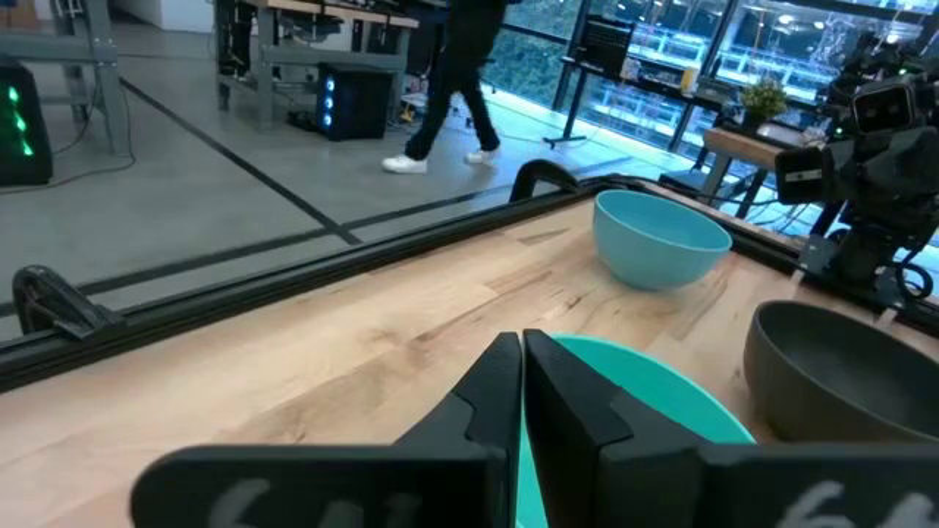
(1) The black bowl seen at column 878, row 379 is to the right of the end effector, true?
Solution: yes
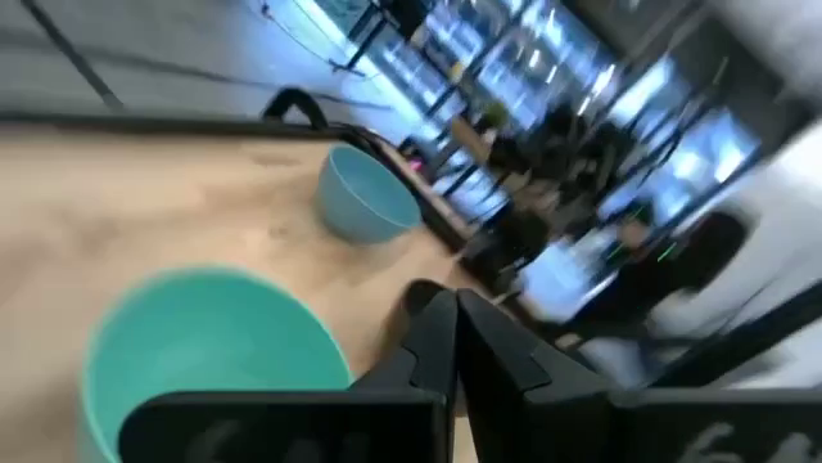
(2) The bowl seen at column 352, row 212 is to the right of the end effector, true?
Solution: no
